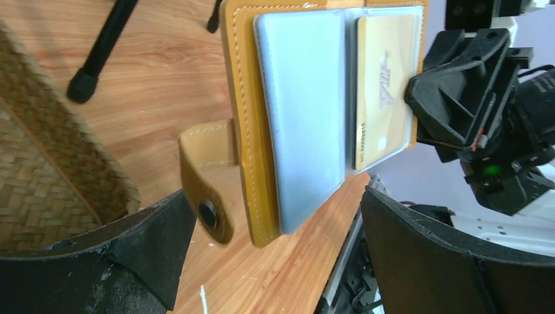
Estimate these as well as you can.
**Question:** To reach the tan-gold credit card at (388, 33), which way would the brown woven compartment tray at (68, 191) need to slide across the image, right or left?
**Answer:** Right.

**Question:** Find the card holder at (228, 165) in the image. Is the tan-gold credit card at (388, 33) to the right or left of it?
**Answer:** Right.

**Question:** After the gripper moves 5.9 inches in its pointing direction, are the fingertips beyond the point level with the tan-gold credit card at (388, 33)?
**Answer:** Yes.

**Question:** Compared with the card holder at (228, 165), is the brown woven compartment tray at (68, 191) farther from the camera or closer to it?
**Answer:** Farther.

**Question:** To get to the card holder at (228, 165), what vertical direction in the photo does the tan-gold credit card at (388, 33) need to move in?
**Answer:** Down.

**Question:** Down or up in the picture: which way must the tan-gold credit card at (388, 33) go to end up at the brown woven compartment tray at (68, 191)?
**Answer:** Down.

